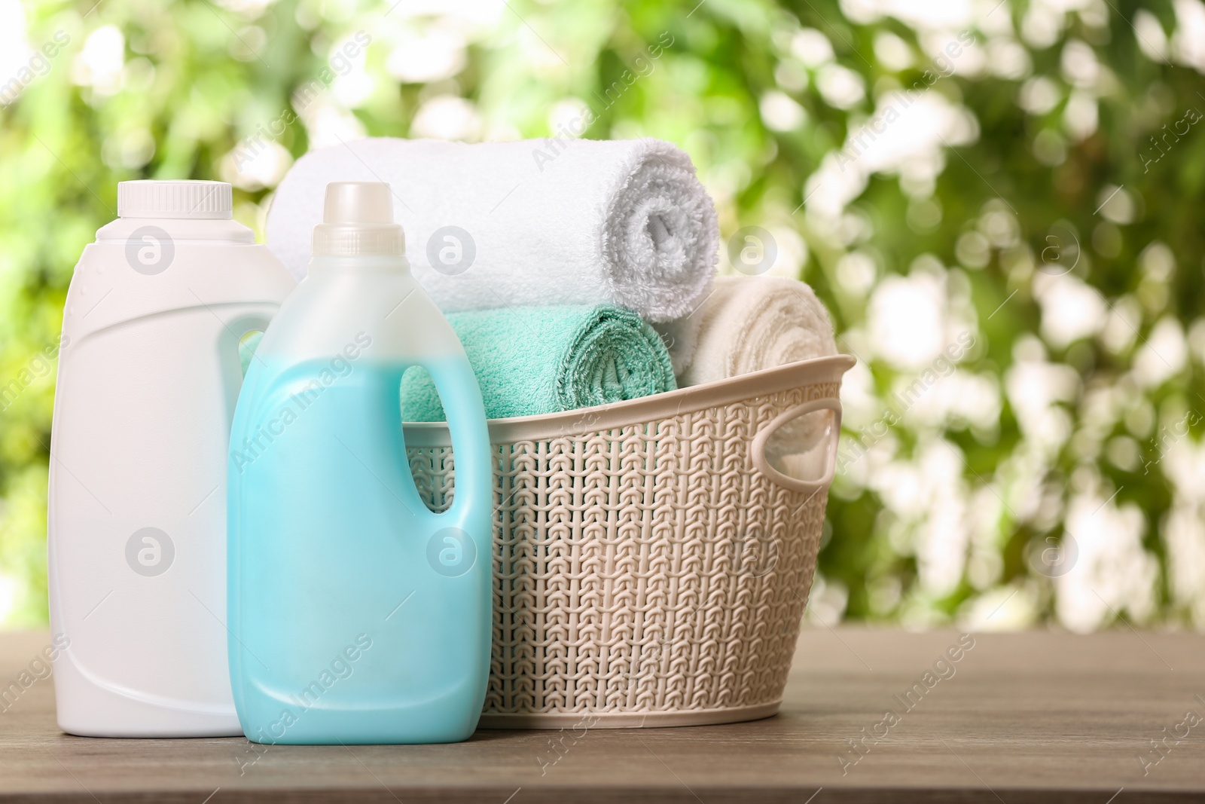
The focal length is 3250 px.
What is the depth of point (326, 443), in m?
1.56
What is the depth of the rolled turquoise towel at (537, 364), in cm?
162.3
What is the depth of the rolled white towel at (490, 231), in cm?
165.2
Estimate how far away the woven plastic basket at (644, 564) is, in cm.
161.7
